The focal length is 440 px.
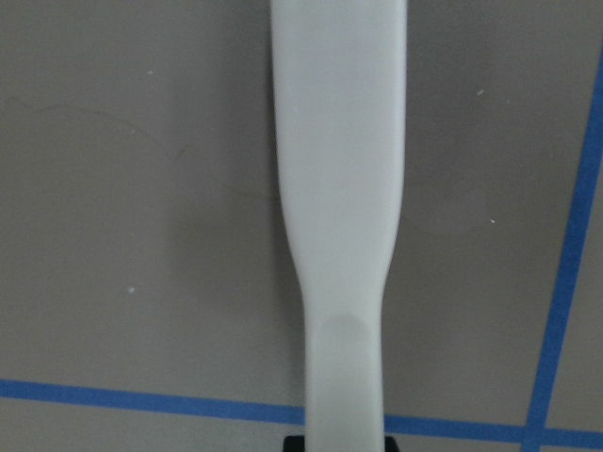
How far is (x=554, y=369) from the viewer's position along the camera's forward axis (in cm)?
22.0

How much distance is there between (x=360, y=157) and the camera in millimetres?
142

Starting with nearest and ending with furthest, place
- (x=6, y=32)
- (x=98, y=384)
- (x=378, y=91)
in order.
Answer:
1. (x=378, y=91)
2. (x=6, y=32)
3. (x=98, y=384)

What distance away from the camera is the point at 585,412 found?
224 millimetres

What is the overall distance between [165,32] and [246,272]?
0.116m

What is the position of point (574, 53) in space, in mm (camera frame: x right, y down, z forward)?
(122, -77, 194)

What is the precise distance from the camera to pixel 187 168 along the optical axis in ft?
0.673

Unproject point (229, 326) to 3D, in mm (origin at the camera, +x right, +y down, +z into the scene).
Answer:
(-37, 51, 219)

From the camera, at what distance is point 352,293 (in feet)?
0.477

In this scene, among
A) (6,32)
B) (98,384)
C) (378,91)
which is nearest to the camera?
(378,91)

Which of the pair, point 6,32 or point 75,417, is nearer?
point 6,32

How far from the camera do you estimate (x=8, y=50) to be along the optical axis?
0.196 meters

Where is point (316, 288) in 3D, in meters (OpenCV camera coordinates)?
(0.004, 0.022, 0.146)

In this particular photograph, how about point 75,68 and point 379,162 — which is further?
point 75,68

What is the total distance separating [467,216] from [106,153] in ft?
0.567

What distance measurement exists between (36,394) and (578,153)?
294 millimetres

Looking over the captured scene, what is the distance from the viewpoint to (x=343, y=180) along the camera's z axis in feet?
0.469

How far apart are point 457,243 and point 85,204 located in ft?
0.589

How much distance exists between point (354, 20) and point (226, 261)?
0.124 meters

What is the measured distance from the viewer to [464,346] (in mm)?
219

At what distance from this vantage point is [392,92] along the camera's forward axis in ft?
0.470

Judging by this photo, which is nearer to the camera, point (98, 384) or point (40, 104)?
point (40, 104)

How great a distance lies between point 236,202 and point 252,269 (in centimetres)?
3.4
